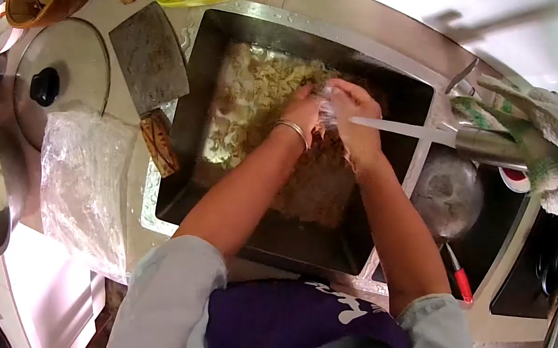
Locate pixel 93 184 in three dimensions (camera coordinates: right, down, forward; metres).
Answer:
(-0.328, 0.012, 0.440)

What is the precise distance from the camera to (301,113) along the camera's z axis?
426 mm

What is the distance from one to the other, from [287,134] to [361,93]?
124mm

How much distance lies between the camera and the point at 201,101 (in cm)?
59.3

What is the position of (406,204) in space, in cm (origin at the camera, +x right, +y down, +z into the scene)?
(17.0, 3.7, 35.7)

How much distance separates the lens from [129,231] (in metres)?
0.476

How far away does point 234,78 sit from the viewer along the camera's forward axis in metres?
0.581

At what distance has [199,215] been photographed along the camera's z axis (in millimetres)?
321

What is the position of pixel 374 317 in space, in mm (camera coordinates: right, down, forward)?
(103, 146, 264)

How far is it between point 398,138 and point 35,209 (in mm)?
745

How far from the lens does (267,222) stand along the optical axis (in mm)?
611

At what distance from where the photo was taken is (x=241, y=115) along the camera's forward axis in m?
0.601

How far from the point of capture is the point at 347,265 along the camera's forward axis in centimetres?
51.5

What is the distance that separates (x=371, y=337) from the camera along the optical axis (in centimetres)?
24.8
